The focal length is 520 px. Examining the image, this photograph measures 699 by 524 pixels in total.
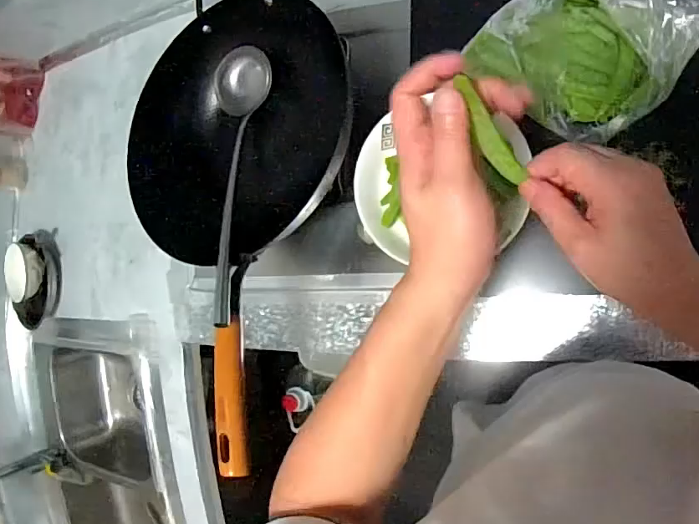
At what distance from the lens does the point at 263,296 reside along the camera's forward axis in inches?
29.05

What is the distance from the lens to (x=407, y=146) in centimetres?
30.0

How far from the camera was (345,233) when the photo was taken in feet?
2.22

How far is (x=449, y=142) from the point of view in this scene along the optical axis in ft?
0.94

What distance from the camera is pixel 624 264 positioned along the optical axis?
260 millimetres

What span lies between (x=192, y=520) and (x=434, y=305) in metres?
0.73

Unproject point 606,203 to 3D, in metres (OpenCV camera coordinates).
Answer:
(0.141, -0.034, 0.260)

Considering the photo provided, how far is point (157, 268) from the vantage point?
80.7 cm

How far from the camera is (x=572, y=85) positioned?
461mm

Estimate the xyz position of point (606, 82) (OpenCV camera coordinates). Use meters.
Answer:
(0.243, -0.181, 0.437)

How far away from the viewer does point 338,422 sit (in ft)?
1.13

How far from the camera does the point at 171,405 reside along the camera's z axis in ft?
2.65

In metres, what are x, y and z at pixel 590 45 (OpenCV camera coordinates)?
(0.226, -0.219, 0.435)
